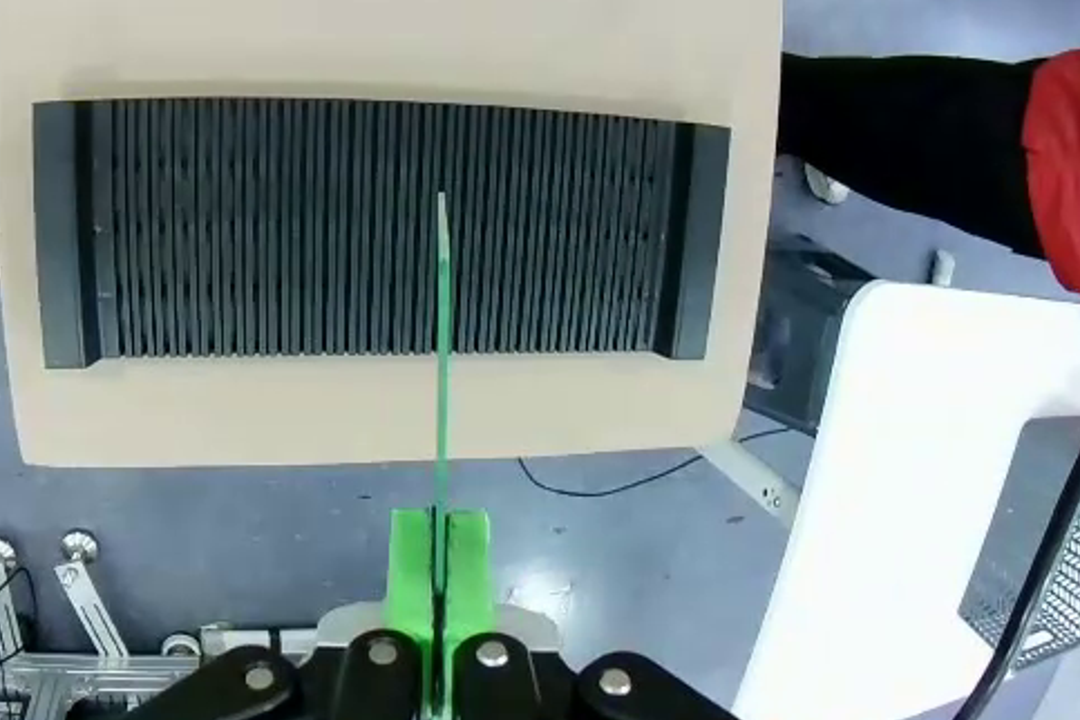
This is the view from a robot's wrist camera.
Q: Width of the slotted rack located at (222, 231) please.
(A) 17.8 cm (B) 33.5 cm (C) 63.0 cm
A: (A) 17.8 cm
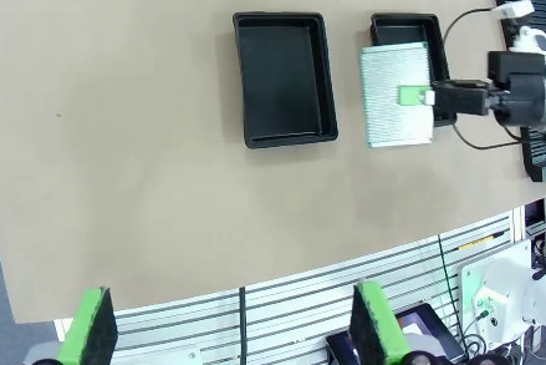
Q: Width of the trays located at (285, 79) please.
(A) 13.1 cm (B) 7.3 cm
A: (A) 13.1 cm
